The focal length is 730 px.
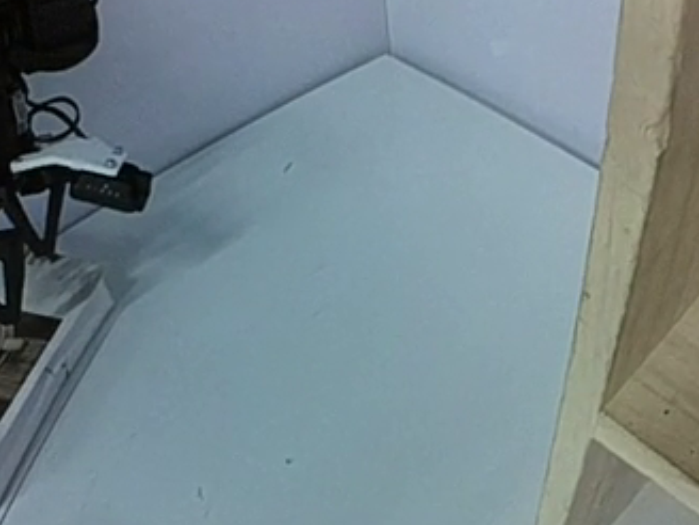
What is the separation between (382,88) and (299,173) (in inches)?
6.03

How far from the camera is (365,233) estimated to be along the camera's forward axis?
1.970 feet

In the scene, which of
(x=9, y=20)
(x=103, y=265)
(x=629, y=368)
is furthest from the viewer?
(x=103, y=265)

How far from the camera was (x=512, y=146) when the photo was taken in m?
0.662

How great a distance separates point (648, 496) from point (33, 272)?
1.594 feet

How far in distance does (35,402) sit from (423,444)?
0.273 m

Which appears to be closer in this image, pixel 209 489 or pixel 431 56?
pixel 209 489

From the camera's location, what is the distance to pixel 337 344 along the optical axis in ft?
1.715

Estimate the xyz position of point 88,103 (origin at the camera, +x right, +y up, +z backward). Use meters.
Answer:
(-0.232, 0.144, -0.617)

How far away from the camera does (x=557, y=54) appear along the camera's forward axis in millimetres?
620

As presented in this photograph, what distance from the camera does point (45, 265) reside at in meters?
0.562

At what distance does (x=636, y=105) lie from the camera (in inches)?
5.64

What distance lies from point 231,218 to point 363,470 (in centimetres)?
27.4

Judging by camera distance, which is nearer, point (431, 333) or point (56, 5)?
point (56, 5)

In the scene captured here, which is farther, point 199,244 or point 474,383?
point 199,244

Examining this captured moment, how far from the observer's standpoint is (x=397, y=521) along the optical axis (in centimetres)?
42.1

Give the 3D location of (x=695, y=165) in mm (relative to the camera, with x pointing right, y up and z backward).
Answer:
(85, 26, -168)

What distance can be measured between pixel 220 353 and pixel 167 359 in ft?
0.137

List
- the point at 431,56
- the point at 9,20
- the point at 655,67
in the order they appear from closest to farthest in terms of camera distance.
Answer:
the point at 655,67 → the point at 9,20 → the point at 431,56

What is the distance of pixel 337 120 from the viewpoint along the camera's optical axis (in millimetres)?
720

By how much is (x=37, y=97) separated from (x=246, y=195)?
0.206 metres

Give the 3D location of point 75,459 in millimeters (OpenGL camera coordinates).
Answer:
(-194, -134, -478)

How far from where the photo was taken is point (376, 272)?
56.8 centimetres
